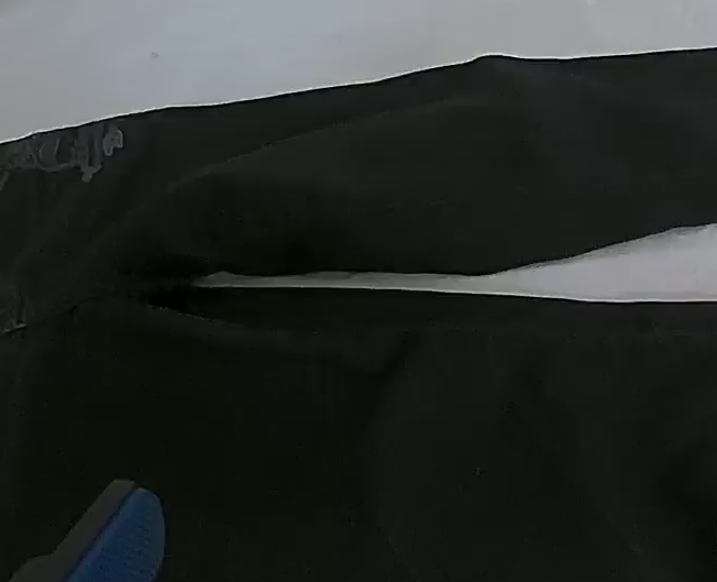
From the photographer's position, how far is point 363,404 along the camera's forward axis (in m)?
0.253

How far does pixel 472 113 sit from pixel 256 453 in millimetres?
222

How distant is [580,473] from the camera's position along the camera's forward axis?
0.217 metres

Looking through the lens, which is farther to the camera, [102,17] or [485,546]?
[102,17]

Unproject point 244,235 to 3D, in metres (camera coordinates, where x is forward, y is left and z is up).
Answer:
(0.318, 0.054, 0.026)

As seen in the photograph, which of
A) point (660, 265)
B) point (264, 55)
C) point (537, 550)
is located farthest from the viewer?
point (264, 55)

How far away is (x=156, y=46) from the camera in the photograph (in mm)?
598

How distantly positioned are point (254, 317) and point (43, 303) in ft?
0.386

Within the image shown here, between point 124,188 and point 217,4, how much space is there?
1.165ft

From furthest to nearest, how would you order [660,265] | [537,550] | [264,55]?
[264,55] > [660,265] > [537,550]

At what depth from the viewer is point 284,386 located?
10.43 inches

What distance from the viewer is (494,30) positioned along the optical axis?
526 millimetres

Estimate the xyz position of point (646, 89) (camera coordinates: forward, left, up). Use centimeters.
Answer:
(37.8, -17.6, 12.6)

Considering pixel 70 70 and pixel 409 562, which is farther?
pixel 70 70

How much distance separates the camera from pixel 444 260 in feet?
1.006

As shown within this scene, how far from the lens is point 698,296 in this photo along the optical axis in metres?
0.274

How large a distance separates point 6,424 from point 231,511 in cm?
12.0

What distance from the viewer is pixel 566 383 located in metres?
0.246

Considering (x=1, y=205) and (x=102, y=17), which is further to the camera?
(x=102, y=17)

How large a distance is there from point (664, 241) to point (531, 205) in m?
0.068

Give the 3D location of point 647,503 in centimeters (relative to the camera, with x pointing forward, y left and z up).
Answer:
(20.4, -9.5, -7.2)

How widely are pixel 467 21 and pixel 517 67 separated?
15.8cm

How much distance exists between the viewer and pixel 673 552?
188 mm
